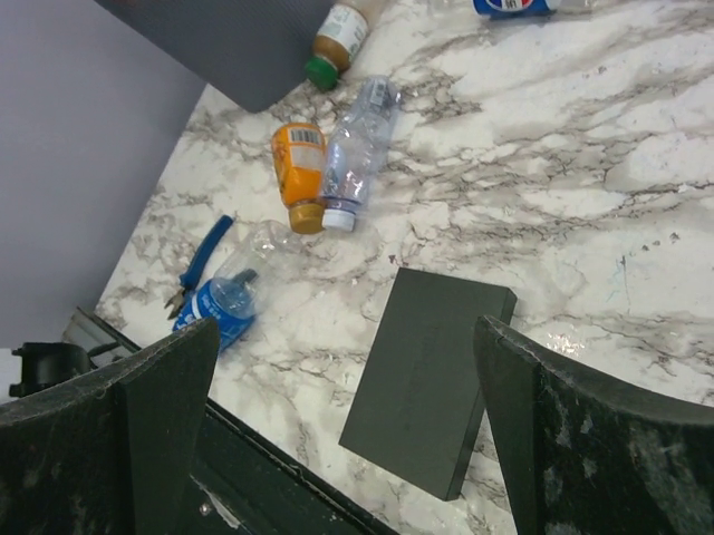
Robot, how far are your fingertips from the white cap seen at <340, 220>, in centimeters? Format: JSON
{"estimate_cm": 29.8}

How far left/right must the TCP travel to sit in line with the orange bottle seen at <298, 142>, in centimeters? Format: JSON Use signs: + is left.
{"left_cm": 5.9}

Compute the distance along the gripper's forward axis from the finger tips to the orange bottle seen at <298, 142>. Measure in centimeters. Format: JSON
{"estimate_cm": 32.9}

